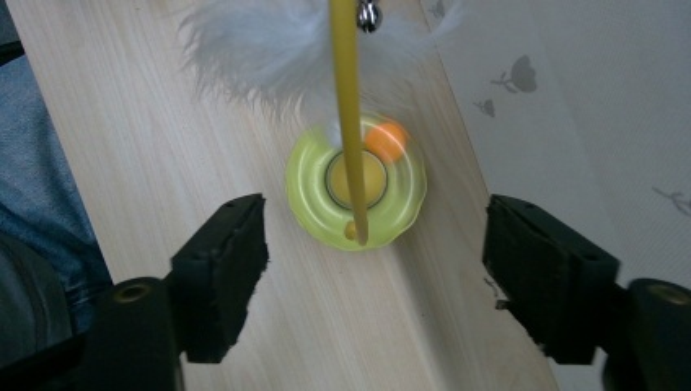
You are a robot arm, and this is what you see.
| Euclidean distance point (403,290) to point (43,35) (centimetres) | 32.1 |
| far object point (403,290) vs point (592,129) | point (403,290) |
| camera range to point (672,59) (centimetres) | 10.9 |
| closest between point (212,113) and point (598,123) | point (598,123) |
| point (43,35) range from camera (centimetres) | 25.4 |
| Distance (point (598,123), point (212,113)) (centimetres) | 23.4 |
| point (592,129) to point (672,59) dist (centimetres) | 4.1 |
